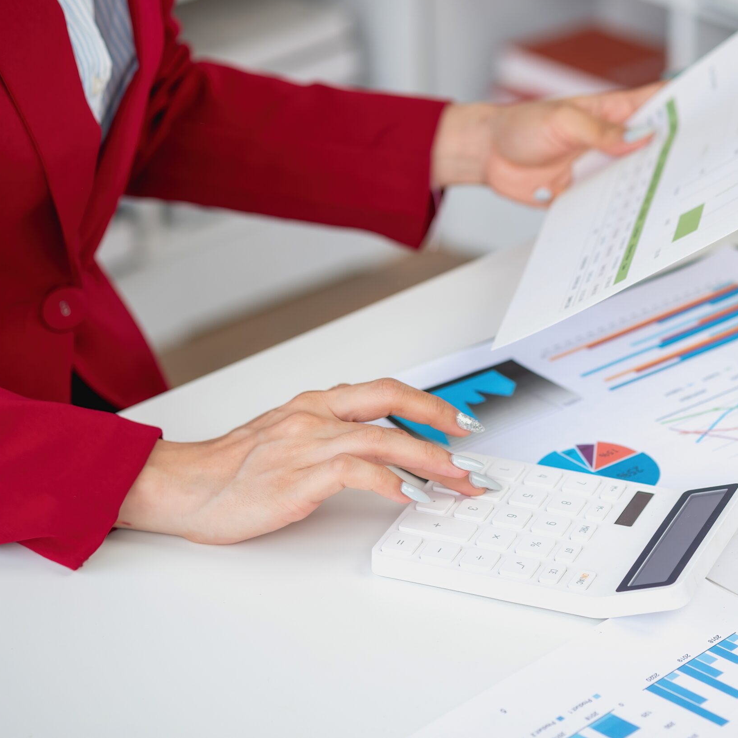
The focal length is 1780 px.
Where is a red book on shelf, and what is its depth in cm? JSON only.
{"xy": [578, 63], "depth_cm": 172.2}
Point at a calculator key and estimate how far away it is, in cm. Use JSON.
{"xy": [437, 527], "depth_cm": 72.5}
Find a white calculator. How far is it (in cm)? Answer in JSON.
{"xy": [565, 541], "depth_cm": 71.1}
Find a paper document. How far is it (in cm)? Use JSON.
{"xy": [703, 381], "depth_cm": 80.8}
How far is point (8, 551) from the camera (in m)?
0.745
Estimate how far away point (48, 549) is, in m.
0.728
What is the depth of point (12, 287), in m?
0.864
